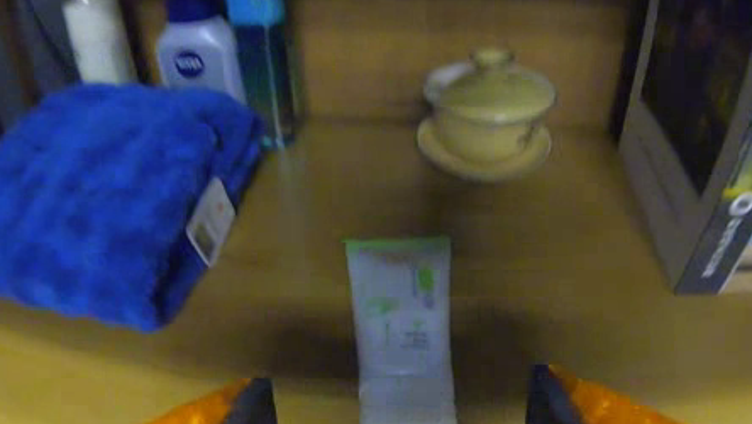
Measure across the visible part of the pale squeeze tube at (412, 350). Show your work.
True size: about 4.3 cm
Opposite edges: (356, 353), (451, 349)
Size in the image = sqrt((451 - 356)^2 + (353 - 349)^2) = 95 px
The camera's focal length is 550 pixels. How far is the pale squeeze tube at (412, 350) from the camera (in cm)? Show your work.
Depth = focal length * true size / size in the image = 550 * 4.3 / 95 = 24.9 cm
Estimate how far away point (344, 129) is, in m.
0.430
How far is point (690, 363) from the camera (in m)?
0.231
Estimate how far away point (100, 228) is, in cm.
24.8
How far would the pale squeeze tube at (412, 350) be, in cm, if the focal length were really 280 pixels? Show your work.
Depth = focal length * true size / size in the image = 280 * 4.3 / 95 = 12.7 cm
